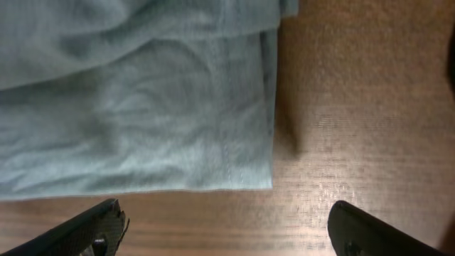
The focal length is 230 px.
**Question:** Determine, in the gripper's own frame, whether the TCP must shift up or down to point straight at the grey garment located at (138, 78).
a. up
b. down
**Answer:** a.

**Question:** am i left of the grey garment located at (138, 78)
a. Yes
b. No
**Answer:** b.

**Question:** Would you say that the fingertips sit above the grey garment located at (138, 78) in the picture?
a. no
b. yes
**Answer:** a.

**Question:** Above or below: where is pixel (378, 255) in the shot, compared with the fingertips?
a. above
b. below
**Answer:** b.

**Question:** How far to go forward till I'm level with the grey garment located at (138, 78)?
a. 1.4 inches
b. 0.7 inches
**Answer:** a.

